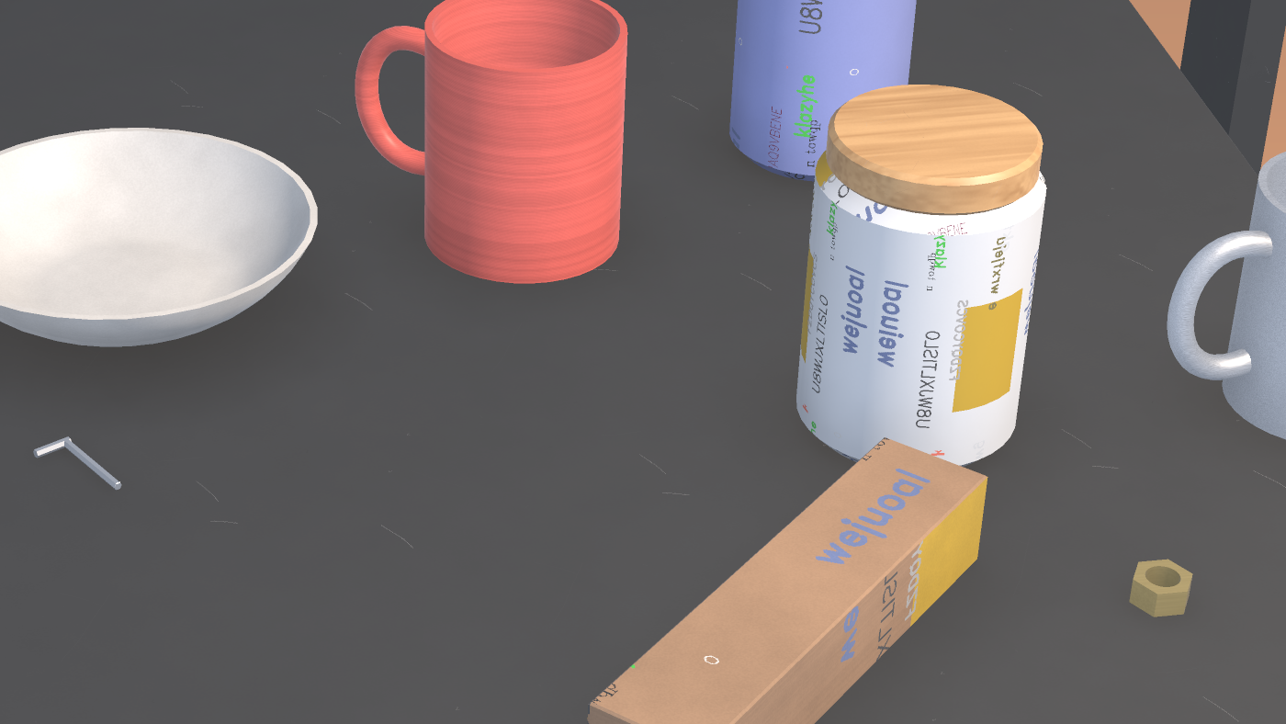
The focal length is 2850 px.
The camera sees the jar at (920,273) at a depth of 101.1cm.
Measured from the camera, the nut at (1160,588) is 99.0cm away.
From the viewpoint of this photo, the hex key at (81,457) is 104.5cm away.
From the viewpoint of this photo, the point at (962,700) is 94.9cm away.
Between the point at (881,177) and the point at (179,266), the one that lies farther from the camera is the point at (179,266).
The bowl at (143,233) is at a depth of 118.3cm.
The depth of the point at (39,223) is 117.2cm.
